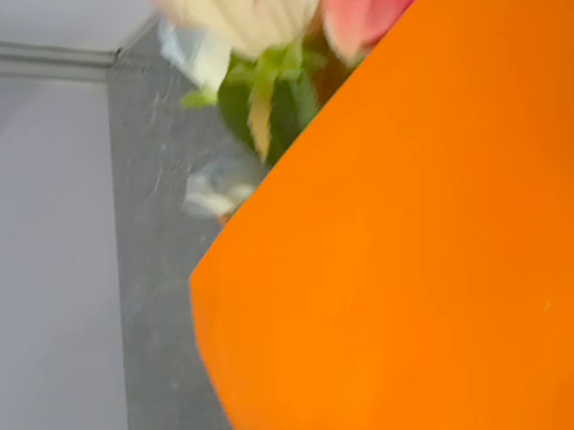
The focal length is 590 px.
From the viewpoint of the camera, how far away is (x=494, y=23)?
15.8 centimetres

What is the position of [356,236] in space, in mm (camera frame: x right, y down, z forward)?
(28, 7, 220)

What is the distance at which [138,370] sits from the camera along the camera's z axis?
722mm

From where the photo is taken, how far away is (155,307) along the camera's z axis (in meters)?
0.641

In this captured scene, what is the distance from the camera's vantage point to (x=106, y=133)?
822 mm

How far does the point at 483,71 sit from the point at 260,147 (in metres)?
0.104

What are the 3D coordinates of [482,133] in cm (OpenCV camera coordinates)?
(6.0, -2.3, 16.9)

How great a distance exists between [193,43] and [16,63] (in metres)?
0.594

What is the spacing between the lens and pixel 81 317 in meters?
0.815

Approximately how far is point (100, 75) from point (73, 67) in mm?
31

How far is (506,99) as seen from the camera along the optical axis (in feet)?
0.526

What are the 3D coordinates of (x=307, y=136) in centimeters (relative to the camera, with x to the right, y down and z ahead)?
(1.0, -2.8, 22.6)

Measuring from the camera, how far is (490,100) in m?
0.165

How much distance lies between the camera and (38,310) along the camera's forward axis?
2.607 ft

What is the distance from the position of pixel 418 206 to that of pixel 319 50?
7.1cm

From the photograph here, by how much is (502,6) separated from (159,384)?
56.2 cm

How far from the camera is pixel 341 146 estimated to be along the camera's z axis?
0.215 metres

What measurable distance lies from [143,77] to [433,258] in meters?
0.506
